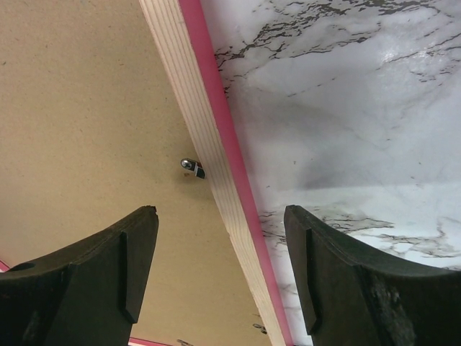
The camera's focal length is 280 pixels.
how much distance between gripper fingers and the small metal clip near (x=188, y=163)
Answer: 33 mm
